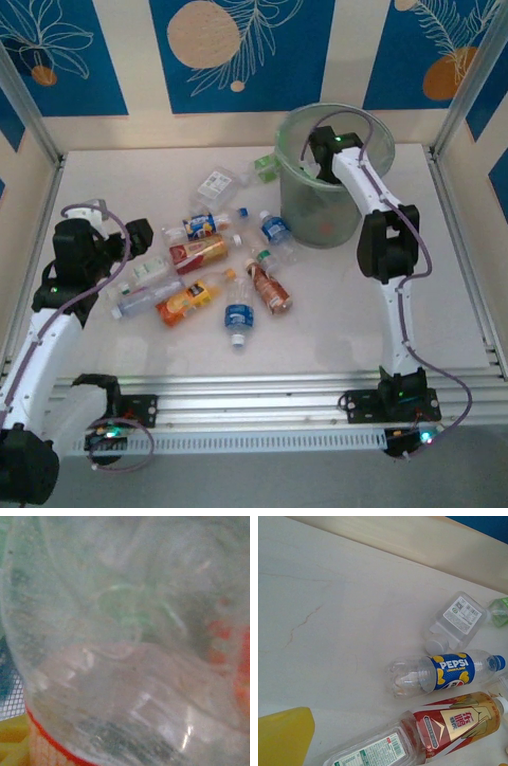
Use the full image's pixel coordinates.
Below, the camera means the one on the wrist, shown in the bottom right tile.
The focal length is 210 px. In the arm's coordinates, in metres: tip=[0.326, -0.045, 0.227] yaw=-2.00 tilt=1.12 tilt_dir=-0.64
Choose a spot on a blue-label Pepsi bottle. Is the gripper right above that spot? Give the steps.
Blue-label Pepsi bottle: at (453, 671)
Where the gripper would land: (357, 757)
Offset right in the picture ~ 0.130 m
Offset up in the picture ~ 0.122 m
Picture right, in the arm's axes = (cos(yaw), sin(yaw)) = (cos(-2.00), sin(-2.00)) = (-0.416, -0.909)
Picture up, in the arm's axes = (-sin(yaw), cos(yaw)) = (0.909, -0.416)
Move = offset right * picture right + offset up * picture up = 0.130 * (-0.416, -0.909) + 0.122 * (0.909, -0.416) = (0.057, -0.169) m
New position = tip + move = (0.326, -0.045) + (0.057, -0.169) = (0.383, -0.214) m
Length of the move = sqrt(0.057**2 + (-0.169)**2) = 0.178 m
Lined up (within 0.02 m)? 0.178 >= 0.02, so no
